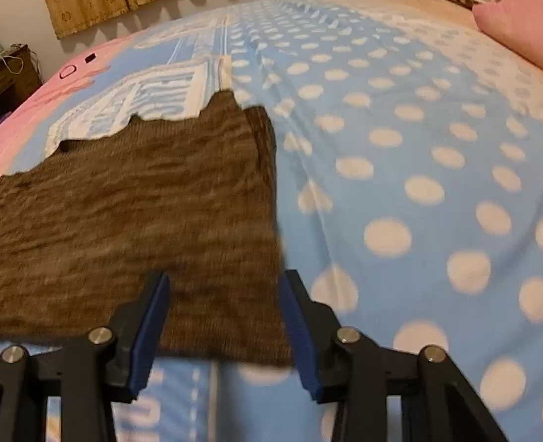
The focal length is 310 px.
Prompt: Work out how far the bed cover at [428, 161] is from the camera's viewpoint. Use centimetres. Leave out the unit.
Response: 22.5

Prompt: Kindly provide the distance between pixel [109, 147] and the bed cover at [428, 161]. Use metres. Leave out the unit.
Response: 0.325

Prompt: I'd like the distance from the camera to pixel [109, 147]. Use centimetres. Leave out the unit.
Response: 29.8

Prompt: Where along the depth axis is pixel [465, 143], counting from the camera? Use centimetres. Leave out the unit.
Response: 23.3

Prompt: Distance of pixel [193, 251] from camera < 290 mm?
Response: yep

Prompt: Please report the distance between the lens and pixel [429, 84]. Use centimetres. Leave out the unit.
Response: 31.0

